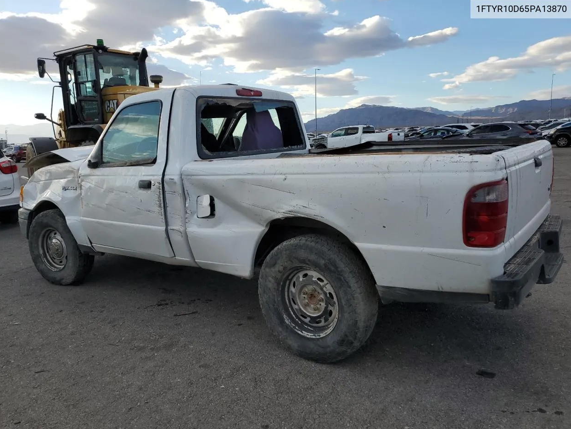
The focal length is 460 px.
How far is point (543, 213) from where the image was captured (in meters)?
3.50

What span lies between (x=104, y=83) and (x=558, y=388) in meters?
10.4

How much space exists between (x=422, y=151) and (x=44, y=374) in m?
3.33

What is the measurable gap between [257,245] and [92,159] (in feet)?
6.77

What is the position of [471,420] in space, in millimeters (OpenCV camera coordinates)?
(1011, 1117, 2498)

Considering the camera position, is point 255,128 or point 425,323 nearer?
point 425,323

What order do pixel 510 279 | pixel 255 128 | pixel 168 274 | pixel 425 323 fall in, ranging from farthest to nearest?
pixel 168 274 → pixel 255 128 → pixel 425 323 → pixel 510 279

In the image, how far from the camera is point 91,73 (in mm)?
10222

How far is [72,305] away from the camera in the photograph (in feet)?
14.6

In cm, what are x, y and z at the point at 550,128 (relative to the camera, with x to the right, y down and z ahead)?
(2405, -783, 4172)

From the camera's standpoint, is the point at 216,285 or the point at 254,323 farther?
the point at 216,285

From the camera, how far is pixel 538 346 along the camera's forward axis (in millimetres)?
3282

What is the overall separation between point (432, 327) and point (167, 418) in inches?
84.8

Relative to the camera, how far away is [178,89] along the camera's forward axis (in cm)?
381

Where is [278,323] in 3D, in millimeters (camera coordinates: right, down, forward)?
(-51, 777, 3287)

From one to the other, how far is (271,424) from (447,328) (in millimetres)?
1768

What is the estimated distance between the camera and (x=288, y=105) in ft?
15.9

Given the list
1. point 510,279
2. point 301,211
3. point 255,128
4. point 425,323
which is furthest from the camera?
point 255,128

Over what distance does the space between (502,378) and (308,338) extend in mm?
1253

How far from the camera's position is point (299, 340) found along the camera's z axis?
10.5ft

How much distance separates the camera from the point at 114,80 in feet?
34.8

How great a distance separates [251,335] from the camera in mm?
3645

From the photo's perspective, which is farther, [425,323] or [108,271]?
[108,271]
